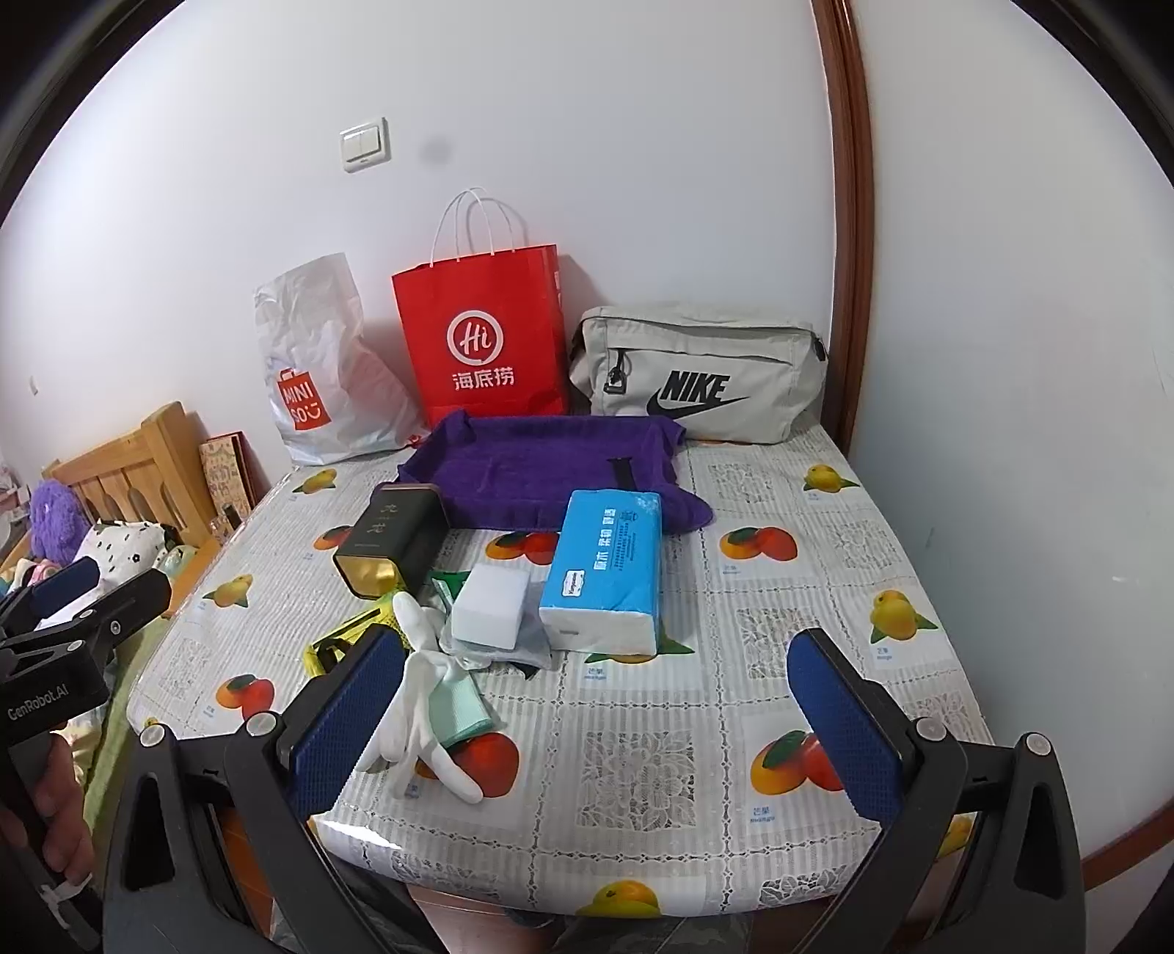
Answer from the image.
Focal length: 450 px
Query: What distance is the white sponge block from the camera at?
A) 12.8 inches
B) 22.3 inches
C) 7.4 inches
Result: A
Query: teleop here, will the blue tissue pack fit between the pads at 8.1 inches open?
A) Yes
B) No
Result: A
Query: From where the camera stands, is the purple towel at pixel <499, 472> or the blue tissue pack closer?
A) the blue tissue pack
B) the purple towel
Result: A
